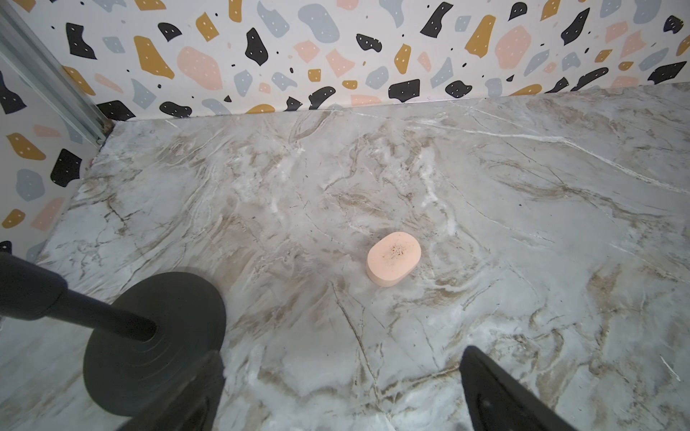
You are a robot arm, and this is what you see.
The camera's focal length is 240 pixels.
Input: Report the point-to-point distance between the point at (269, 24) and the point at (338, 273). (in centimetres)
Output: about 33.7 cm
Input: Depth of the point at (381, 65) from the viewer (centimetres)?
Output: about 39.6 cm
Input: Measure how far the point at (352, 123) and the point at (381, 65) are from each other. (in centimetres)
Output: about 10.3 cm
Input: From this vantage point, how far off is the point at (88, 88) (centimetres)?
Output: about 37.6 cm
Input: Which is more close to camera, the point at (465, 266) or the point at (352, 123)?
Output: the point at (465, 266)
